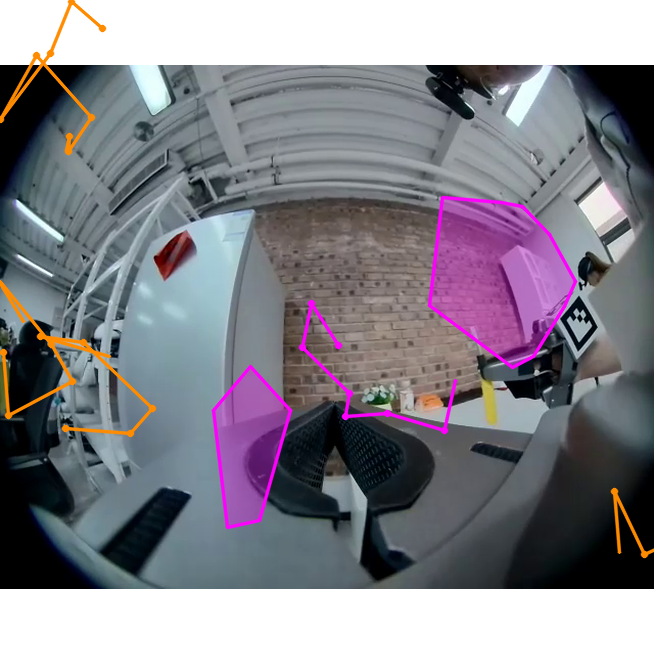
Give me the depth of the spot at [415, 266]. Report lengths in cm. 105.5 cm
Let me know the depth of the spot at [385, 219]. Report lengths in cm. 117.6 cm
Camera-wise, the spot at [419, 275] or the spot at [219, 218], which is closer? the spot at [219, 218]
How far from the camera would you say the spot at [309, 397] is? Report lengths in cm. 83.6 cm
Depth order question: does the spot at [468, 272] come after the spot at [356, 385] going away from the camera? yes
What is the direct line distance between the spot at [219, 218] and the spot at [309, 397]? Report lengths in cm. 92.3 cm
